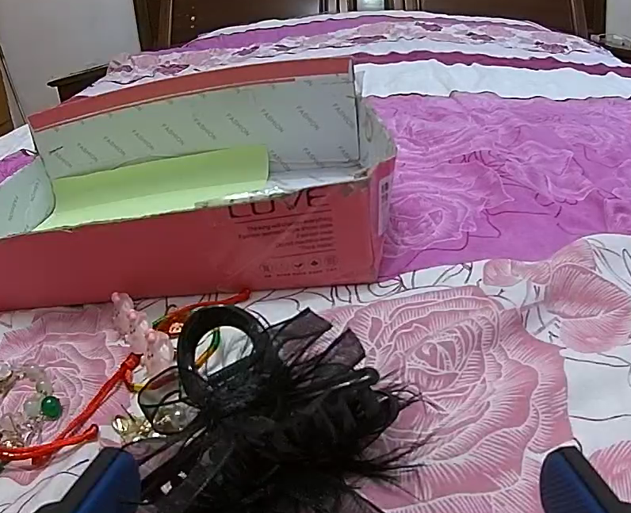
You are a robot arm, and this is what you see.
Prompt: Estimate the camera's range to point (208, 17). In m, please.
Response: around 1.81m

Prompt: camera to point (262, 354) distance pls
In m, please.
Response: around 0.14m

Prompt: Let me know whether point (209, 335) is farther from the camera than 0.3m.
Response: no

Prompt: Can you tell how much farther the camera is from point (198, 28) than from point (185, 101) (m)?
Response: around 1.48m

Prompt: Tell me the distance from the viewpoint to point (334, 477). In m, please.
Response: around 0.13m

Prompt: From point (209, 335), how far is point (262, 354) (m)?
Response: around 0.07m

